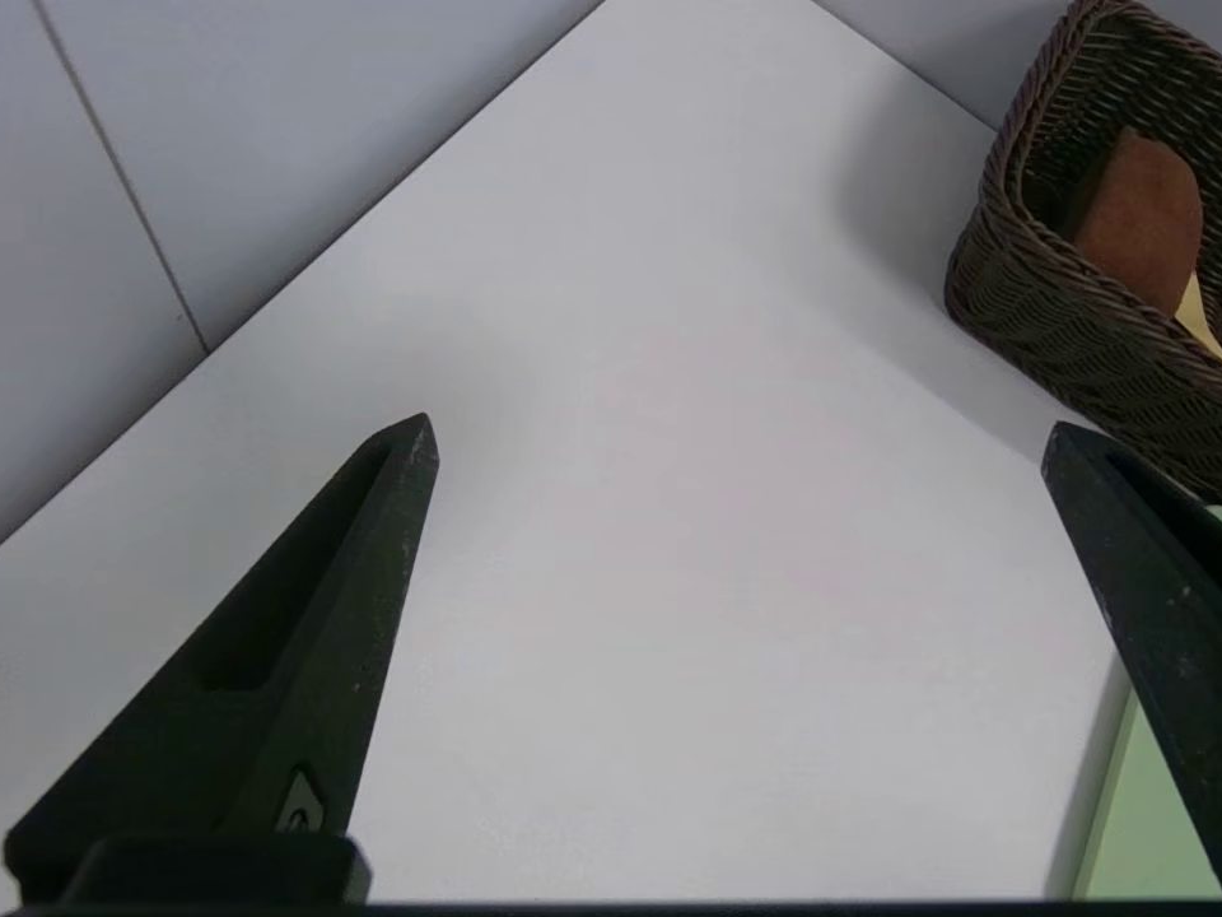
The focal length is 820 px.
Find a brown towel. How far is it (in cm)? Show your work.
Position in the image: (1132, 227)
Edges: (1089, 176), (1196, 253)
Apparent span = √((1196 − 1089)² + (253 − 176)²) = 132 px
Physical span ≈ 6.6 cm
Depth = focal length × physical span / apparent span = 820 × 6.6 / 132 = 41.0 cm
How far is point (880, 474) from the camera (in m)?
0.403
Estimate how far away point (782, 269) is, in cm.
43.4
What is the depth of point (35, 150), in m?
0.222
